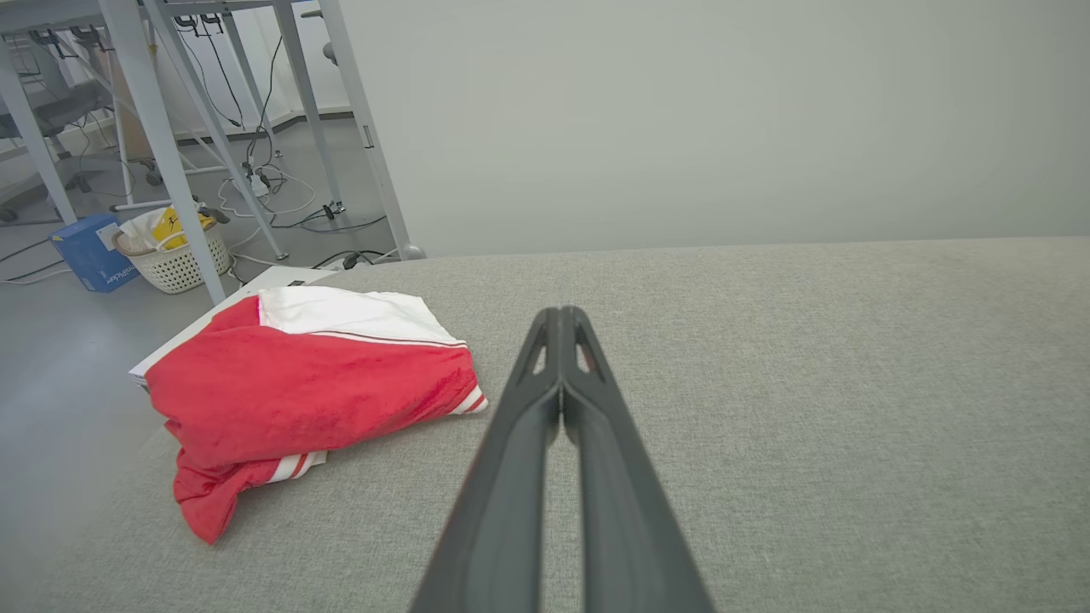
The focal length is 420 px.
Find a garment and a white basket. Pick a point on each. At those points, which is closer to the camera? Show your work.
Garment: at (319, 367), depth ≈ 26.4 cm
White basket: at (168, 269), depth ≈ 114.3 cm
Depths: 26.4 < 114.3
Answer: garment
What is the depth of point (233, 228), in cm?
151.9
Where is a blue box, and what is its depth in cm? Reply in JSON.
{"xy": [104, 269], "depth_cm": 120.0}
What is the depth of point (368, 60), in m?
0.58
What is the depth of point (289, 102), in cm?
277.9
